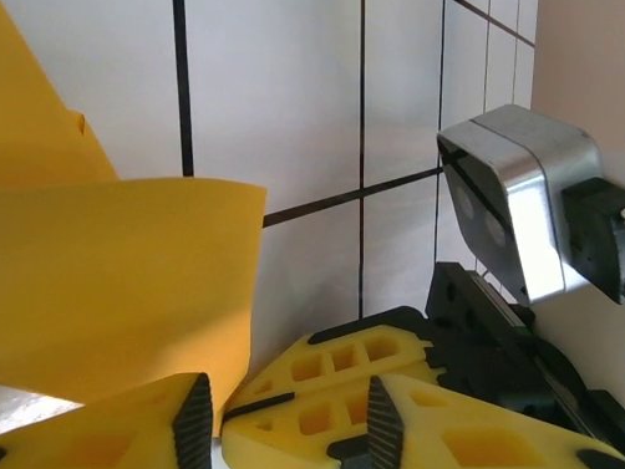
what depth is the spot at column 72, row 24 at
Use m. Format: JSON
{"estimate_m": 0.095}

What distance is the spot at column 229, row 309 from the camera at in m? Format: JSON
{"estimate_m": 0.135}

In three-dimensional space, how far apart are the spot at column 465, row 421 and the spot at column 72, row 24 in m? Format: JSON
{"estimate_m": 0.101}

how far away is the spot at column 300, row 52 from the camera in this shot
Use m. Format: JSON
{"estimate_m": 0.163}

